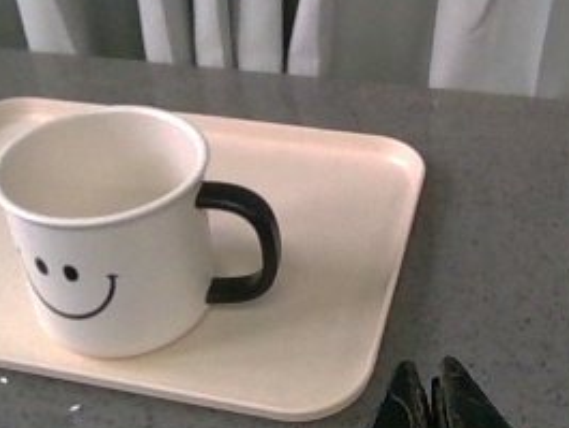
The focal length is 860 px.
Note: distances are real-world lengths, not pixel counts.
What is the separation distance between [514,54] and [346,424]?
313 millimetres

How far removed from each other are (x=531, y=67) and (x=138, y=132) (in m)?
0.29

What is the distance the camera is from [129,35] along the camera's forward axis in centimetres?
68.4

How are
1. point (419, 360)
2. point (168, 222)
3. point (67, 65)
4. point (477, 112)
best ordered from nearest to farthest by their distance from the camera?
point (168, 222)
point (419, 360)
point (477, 112)
point (67, 65)

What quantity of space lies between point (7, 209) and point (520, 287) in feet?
0.82

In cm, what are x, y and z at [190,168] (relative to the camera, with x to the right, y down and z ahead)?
(-4.3, -2.1, 40.7)

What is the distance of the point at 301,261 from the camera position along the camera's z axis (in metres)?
0.46

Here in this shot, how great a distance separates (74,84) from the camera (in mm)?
647

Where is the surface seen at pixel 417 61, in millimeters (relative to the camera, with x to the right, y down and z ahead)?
(98, -112, 620)

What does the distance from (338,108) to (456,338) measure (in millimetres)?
236

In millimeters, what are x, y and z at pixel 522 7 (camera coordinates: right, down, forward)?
(157, -135, 547)

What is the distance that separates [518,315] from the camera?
42.0cm

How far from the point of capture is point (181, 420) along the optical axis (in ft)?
1.25

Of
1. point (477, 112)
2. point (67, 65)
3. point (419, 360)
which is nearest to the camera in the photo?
point (419, 360)

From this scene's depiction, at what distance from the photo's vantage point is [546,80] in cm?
58.2

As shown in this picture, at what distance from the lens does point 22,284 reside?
0.46 meters

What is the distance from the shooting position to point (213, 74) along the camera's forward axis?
651mm

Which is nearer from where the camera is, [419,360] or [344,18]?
[419,360]

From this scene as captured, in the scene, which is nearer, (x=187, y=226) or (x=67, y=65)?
(x=187, y=226)

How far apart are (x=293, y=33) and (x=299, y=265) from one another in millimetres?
228

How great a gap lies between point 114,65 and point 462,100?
26.9cm

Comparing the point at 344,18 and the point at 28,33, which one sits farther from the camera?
the point at 28,33

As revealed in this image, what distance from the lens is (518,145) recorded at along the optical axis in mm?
551
